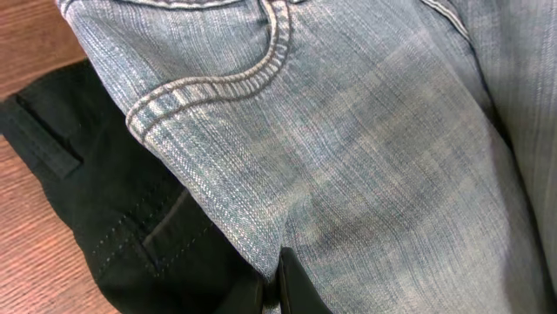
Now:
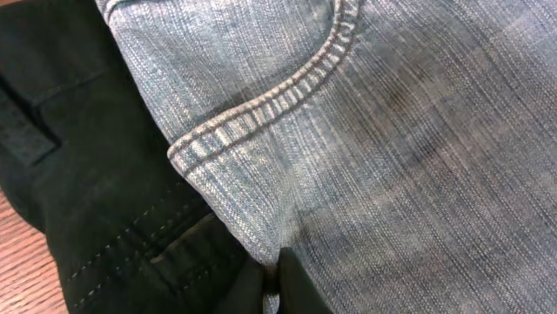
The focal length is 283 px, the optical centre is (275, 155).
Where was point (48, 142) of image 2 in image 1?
[75, 161]
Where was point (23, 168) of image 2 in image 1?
[57, 182]
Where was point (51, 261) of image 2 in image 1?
[77, 249]
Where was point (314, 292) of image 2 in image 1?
on the gripper
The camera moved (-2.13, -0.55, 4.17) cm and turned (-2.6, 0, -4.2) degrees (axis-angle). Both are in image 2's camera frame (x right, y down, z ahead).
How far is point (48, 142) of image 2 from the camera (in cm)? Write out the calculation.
Match in image 1: (75, 161)
Lens distortion: small
Without the rotation = (75, 161) rotated by (2.6, 0, 4.2) degrees = (75, 133)
Disparity in x = 75 − 48 = 27 px
Pixels from centre = 75 − 275 = -200 px
Depth = (focal length × move right − pixels from centre × move ahead) ÷ disparity = (283 × (-2.13) − (-200) × 4.17) ÷ 27 = (-602.79 − (-834)) ÷ 27 = 231.21 ÷ 27 = 8.6 cm
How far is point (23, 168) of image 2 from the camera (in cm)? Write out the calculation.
Match in image 1: (57, 182)
Lens distortion: small
Without the rotation = (57, 182) rotated by (2.6, 0, 4.2) degrees = (57, 153)
Disparity in x = 57 − 23 = 34 px
Pixels from centre = 57 − 275 = -218 px
Depth = (focal length × move right − pixels from centre × move ahead) ÷ disparity = (283 × (-2.13) − (-218) × 4.17) ÷ 34 = (-602.79 − (-909.06)) ÷ 34 = 306.27 ÷ 34 = 9.0 cm
